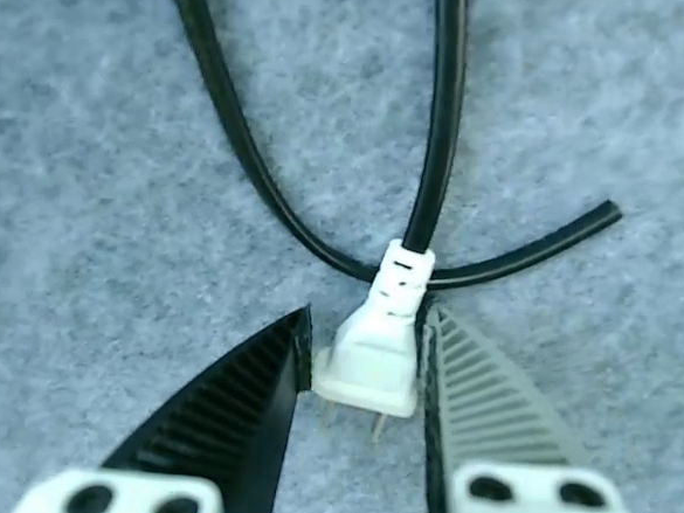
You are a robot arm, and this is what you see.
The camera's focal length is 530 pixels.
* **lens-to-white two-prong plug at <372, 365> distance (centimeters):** 12
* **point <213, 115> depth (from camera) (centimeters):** 10
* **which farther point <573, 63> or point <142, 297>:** point <142, 297>
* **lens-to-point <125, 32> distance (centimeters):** 9
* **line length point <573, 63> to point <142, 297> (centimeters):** 10
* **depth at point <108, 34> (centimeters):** 9
